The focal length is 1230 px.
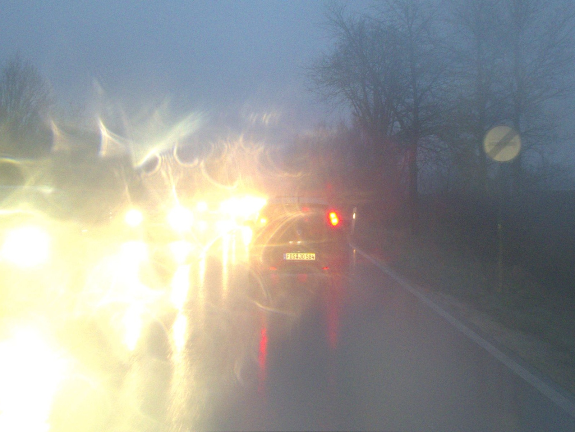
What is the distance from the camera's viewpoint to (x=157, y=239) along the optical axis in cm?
4114

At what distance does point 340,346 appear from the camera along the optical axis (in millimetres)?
19340

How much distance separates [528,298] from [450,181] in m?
2.21

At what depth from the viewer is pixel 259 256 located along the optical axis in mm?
19195

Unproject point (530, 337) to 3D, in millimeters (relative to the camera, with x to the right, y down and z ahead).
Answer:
(2714, 1342, 13714)

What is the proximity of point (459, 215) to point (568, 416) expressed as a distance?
1037cm

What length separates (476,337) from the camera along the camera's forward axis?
13.3 m

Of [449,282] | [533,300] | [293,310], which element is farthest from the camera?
[449,282]

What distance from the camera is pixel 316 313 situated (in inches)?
757

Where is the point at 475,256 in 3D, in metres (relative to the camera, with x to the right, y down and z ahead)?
(2.93, 0.63, 19.11)

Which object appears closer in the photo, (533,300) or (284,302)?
(533,300)

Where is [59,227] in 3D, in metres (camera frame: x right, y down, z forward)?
(-3.16, 0.16, 17.07)

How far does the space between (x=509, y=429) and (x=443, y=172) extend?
408 cm

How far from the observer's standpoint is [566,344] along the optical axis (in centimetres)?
1305

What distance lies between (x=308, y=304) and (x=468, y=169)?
3248 millimetres

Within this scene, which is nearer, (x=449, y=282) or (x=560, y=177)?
(x=560, y=177)

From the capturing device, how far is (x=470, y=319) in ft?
49.6

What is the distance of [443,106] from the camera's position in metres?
19.0

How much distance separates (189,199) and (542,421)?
23950 mm

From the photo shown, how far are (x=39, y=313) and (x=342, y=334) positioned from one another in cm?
491

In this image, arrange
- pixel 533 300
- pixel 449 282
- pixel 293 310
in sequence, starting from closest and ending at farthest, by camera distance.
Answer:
pixel 533 300, pixel 293 310, pixel 449 282

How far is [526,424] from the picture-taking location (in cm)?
1908

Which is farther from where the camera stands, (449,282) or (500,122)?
(449,282)
